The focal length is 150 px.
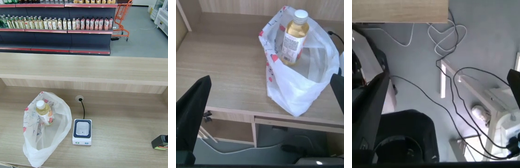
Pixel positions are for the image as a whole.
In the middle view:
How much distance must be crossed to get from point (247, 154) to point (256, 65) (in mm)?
698

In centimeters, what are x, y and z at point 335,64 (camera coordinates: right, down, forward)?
(21.9, -5.6, 45.0)

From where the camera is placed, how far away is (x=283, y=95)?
1.300 feet

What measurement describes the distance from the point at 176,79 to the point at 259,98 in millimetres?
270

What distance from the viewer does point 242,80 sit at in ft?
1.565

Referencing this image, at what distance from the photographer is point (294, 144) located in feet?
3.325

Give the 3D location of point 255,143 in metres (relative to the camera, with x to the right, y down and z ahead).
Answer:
(-0.026, 0.355, 0.899)

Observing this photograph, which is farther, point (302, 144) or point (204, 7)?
point (302, 144)

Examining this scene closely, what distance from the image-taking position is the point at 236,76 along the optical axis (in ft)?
1.589

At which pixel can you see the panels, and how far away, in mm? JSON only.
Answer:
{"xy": [233, 125], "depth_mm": 959}

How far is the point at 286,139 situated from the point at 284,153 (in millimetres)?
87

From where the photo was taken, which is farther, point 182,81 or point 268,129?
point 268,129

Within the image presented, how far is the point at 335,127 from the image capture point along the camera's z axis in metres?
0.508

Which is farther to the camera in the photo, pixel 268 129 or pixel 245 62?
pixel 268 129

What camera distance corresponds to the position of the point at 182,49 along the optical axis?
0.545 meters

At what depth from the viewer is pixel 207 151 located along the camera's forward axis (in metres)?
0.979

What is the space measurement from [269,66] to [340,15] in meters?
0.400

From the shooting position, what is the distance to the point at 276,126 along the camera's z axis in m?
1.074
